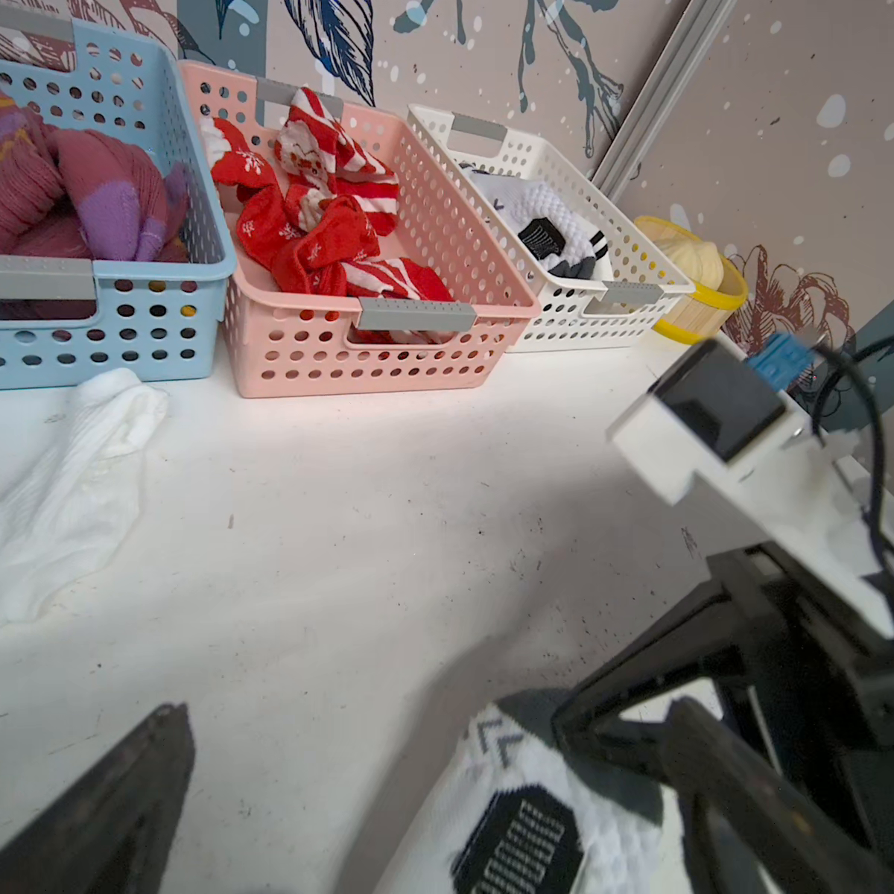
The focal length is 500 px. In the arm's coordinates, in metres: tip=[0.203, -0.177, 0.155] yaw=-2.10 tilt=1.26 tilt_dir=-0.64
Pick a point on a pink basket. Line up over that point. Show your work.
Pink basket: at (296, 355)
Spot straight below the gripper: (290, 839)
Gap right in the image ≈ -0.042 m
Gap up in the image ≈ 0.217 m
Image right, in the arm's axes = (cos(yaw), sin(yaw)) = (cos(-2.10), sin(-2.10)) = (-0.505, -0.863)
Image up, in the arm's axes = (-sin(yaw), cos(yaw)) = (0.863, -0.505)
Move = gap right × image right + gap up × image up = -0.042 × (-0.505, -0.863) + 0.217 × (0.863, -0.505) = (0.208, -0.073) m
Target = tip + move = (0.203, -0.177) + (0.208, -0.073) = (0.411, -0.250) m
Distance to move = √(0.208² + (-0.073)²) = 0.220 m
Lined up before moving (within 0.02 m)? 0.220 ≥ 0.02, so no
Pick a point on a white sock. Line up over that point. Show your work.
White sock: at (48, 535)
Spot straight below the gripper: (290, 839)
Gap right in the image ≈ -0.124 m
Gap up in the image ≈ 0.091 m
Image right, in the arm's axes = (cos(yaw), sin(yaw)) = (cos(-2.10), sin(-2.10)) = (-0.505, -0.863)
Image up, in the arm's axes = (-sin(yaw), cos(yaw)) = (0.863, -0.505)
Move = gap right × image right + gap up × image up = -0.124 × (-0.505, -0.863) + 0.091 × (0.863, -0.505) = (0.141, 0.061) m
Target = tip + move = (0.203, -0.177) + (0.141, 0.061) = (0.344, -0.116) m
Distance to move = √(0.141² + 0.061²) = 0.154 m
Lined up before moving (within 0.02 m)? 0.154 ≥ 0.02, so no
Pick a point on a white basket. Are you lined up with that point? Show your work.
White basket: at (594, 314)
Spot straight below the gripper: (290, 839)
Gap right in the image ≈ 0.203 m
Gap up in the image ≈ 0.366 m
Image right, in the arm's axes = (cos(yaw), sin(yaw)) = (cos(-2.10), sin(-2.10)) = (-0.505, -0.863)
Image up, in the arm's axes = (-sin(yaw), cos(yaw)) = (0.863, -0.505)
Move = gap right × image right + gap up × image up = 0.203 × (-0.505, -0.863) + 0.366 × (0.863, -0.505) = (0.213, -0.360) m
Target = tip + move = (0.203, -0.177) + (0.213, -0.360) = (0.416, -0.537) m
Distance to move = √(0.213² + (-0.360)²) = 0.418 m
Lined up (within 0.02 m)? 0.418 ≥ 0.02, so no
